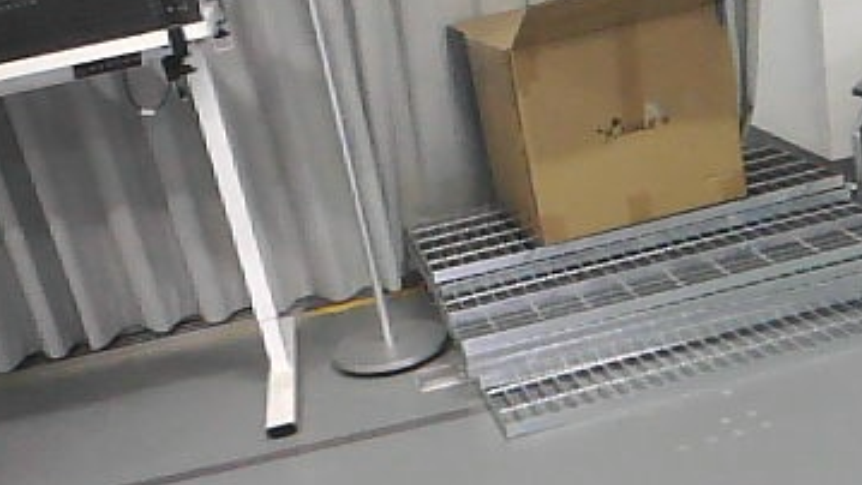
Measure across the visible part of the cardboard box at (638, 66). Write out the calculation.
Physical size: about 61.7 cm
Edges: (477, 107), (729, 44)
Apparent size = sqrt((729 - 477)^2 + (107 - 44)^2) = 260 px
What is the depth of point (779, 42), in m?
3.168
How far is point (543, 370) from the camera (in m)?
2.430
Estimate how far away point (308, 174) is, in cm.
306.4
